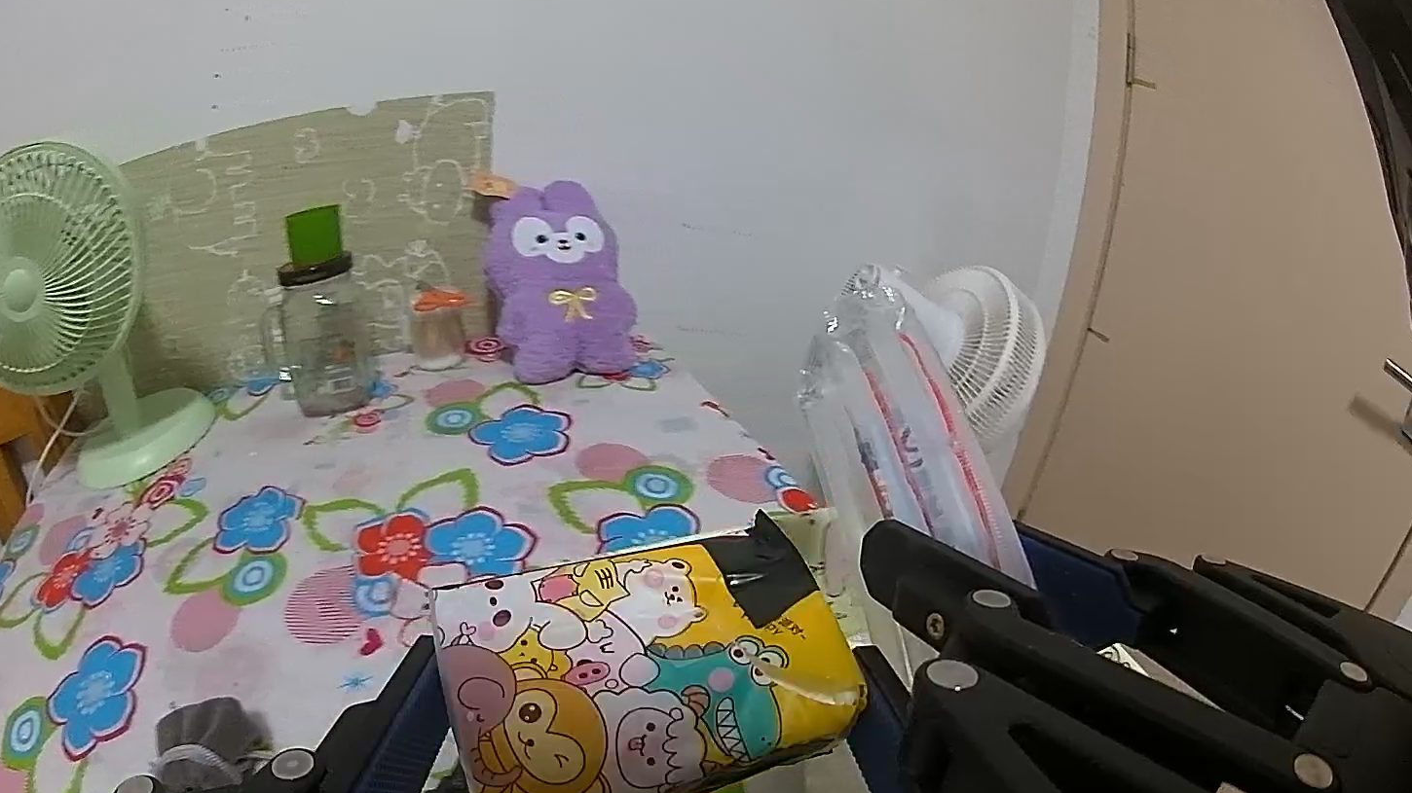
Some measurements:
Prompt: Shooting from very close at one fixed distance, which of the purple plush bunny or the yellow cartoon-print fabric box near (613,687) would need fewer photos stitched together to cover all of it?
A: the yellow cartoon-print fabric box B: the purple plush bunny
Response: A

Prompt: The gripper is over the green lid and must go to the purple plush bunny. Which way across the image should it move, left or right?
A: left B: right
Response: B

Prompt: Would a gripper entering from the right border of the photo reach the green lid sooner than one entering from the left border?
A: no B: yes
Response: A

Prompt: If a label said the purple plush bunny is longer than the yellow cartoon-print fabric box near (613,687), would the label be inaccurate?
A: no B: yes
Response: A

